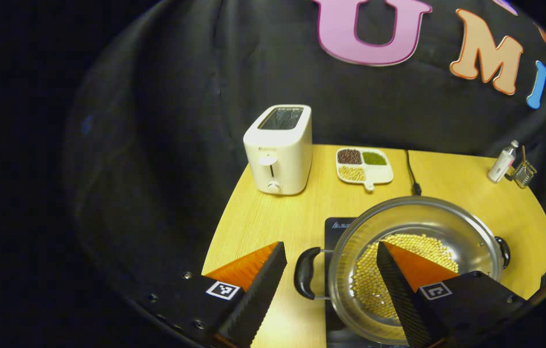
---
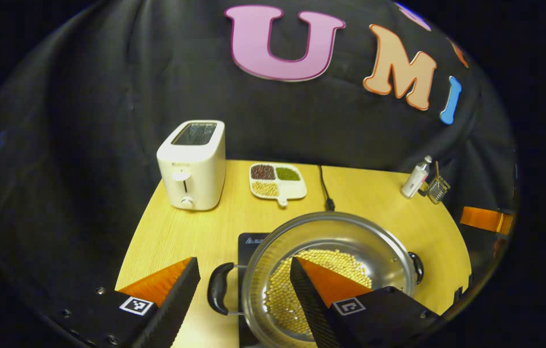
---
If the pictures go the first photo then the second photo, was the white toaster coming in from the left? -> No.
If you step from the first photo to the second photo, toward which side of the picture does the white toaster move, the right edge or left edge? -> Left edge.
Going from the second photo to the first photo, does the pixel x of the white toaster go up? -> Yes.
